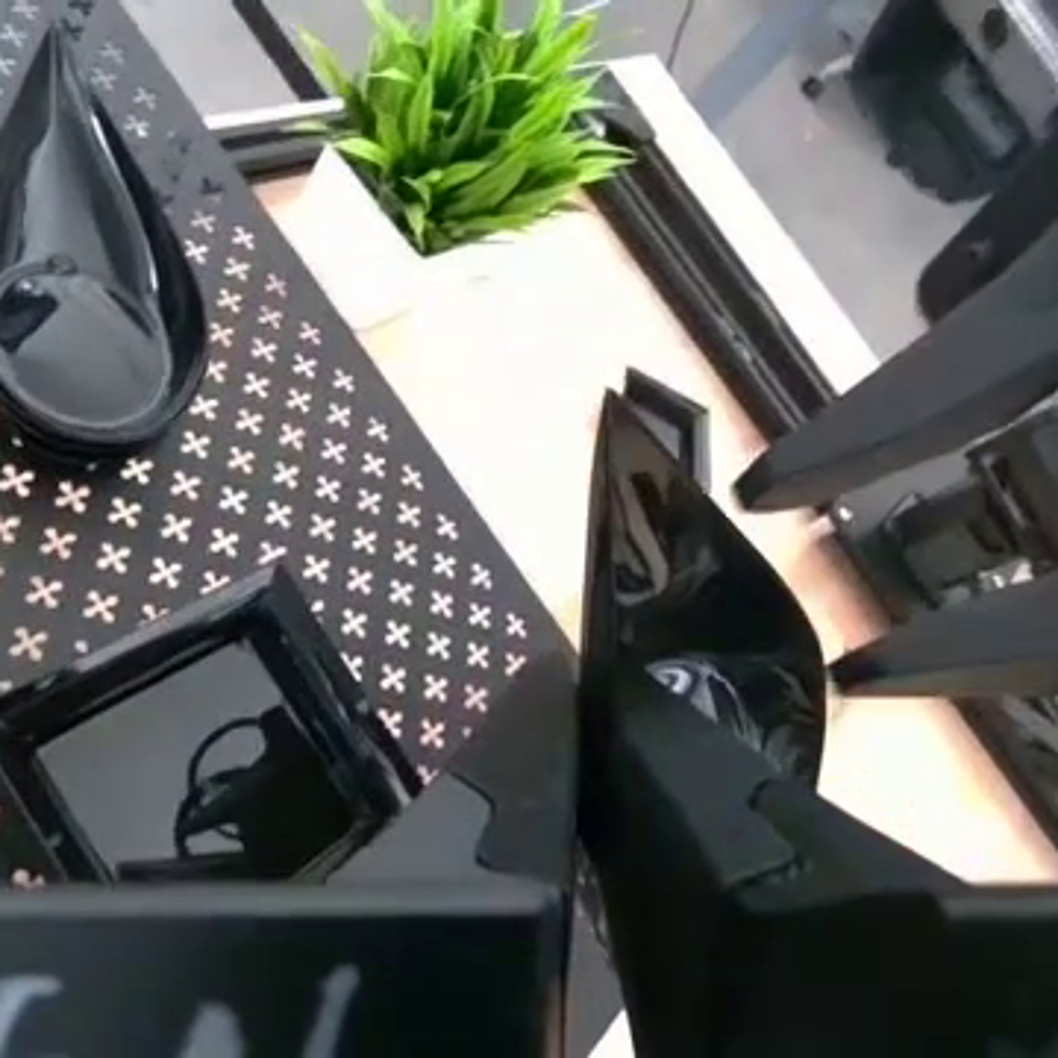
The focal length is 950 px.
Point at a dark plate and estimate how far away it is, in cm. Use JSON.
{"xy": [683, 636], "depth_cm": 11.6}
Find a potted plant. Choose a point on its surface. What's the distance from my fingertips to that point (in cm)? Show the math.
Where the fingertips would meet: at (586, 704), depth ≈ 11.0 cm
Potted plant: at (477, 107), depth ≈ 35.7 cm
Ahead = object depth - fingertip depth = 35.7 - 11.0 = 24.7 cm
Right of the fingertips ≈ -1.8 cm
Down from the fingertips ≈ -18.1 cm
Total distance = sqrt(ahead^2 + right^2 + down^2) = sqrt(24.7^2 + (-1.8)^2 + (-18.1)^2) = 30.7 cm
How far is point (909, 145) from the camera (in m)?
0.175
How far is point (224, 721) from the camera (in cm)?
18.3
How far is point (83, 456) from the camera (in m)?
0.205
